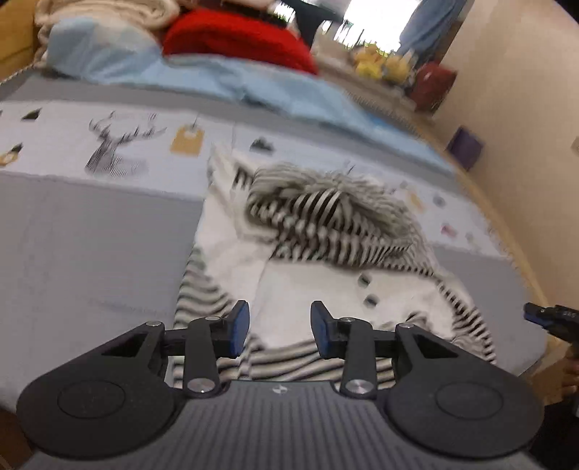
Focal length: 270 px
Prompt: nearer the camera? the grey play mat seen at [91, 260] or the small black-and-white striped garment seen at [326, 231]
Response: the grey play mat

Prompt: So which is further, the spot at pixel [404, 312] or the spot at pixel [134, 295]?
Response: the spot at pixel [404, 312]

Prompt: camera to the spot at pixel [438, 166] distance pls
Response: 105 cm

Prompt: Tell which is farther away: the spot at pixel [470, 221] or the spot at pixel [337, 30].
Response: the spot at pixel [337, 30]

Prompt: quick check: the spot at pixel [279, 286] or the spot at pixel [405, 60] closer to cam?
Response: the spot at pixel [279, 286]

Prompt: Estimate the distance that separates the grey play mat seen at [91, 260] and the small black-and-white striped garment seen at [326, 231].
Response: 33 cm

